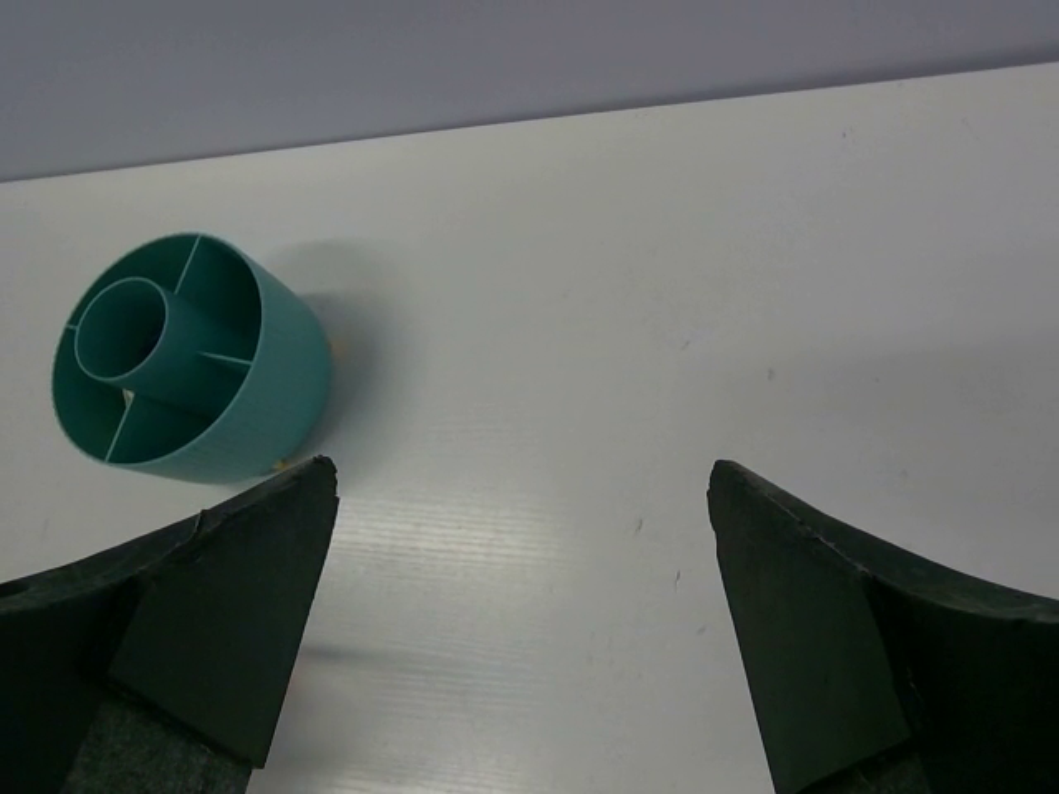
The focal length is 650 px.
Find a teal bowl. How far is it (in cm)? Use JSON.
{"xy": [192, 368], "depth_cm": 37.3}
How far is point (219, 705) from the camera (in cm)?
9.8
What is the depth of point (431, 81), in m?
0.458
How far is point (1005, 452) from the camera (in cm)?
34.5
